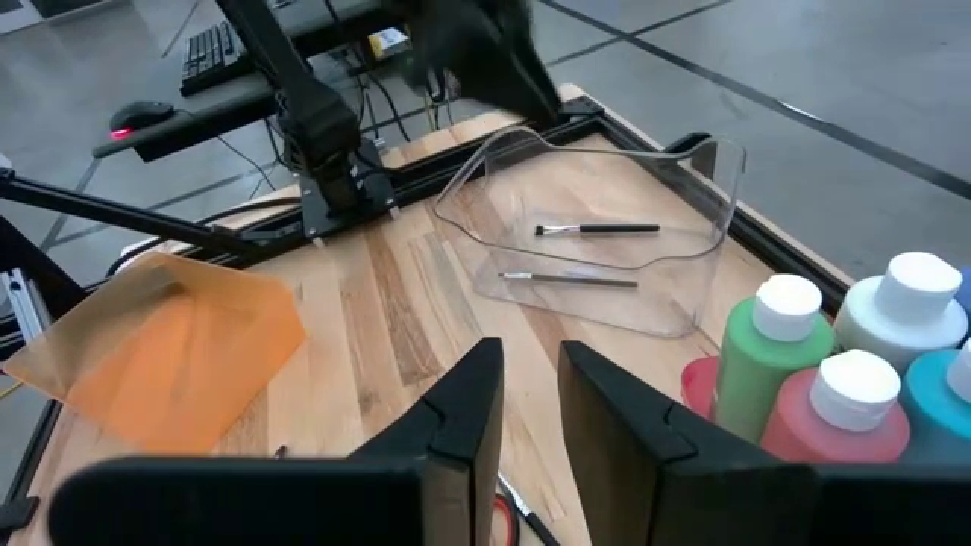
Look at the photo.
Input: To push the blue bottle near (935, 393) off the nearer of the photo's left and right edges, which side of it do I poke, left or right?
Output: left
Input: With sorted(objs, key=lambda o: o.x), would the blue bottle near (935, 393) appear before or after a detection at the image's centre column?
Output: after
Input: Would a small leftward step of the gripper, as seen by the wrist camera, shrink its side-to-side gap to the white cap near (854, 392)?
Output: no
